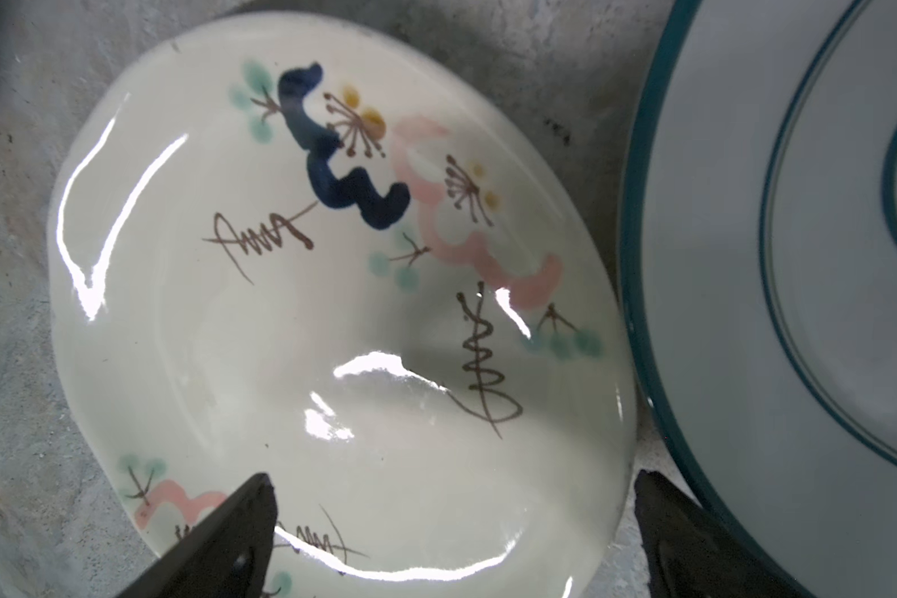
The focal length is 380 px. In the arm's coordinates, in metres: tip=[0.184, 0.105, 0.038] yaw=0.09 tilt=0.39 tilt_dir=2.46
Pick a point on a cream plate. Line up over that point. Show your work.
Cream plate: at (333, 303)
Going straight down, the gripper lands at: (474, 428)
Error right in the image ≈ -0.048 m
Error up in the image ≈ 0.034 m
Image right, in the arm's axes = (cos(yaw), sin(yaw)) = (cos(0.09), sin(0.09)) = (0.996, 0.090)
Image up, in the arm's axes = (-sin(yaw), cos(yaw)) = (-0.090, 0.996)
Move = error right × image right + error up × image up = -0.048 × (0.996, 0.090) + 0.034 × (-0.090, 0.996) = (-0.051, 0.030) m
Goal = tip + move = (0.184, 0.105) + (-0.051, 0.030) = (0.133, 0.135) m
Length of the move = √((-0.051)² + 0.030²) = 0.059 m
Lined up before moving (within 0.02 m)? 0.059 ≥ 0.02, so no
